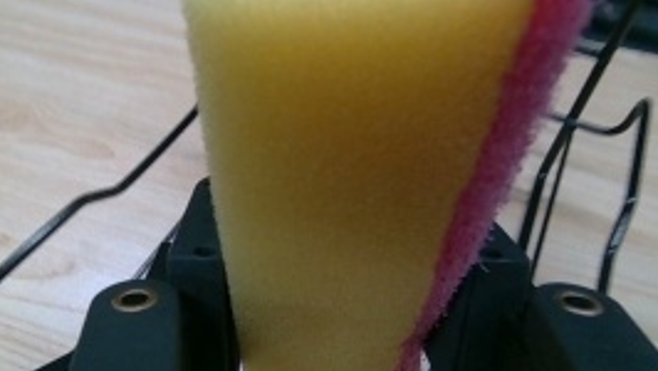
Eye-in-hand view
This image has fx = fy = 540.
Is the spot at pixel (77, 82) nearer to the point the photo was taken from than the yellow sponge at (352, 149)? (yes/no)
no

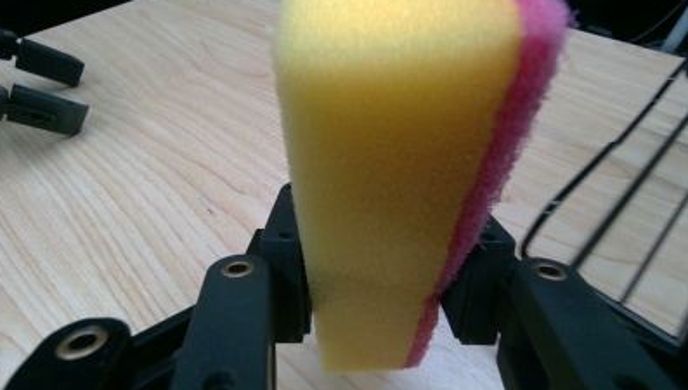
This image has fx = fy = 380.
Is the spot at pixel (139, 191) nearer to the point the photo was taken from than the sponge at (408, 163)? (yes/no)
no

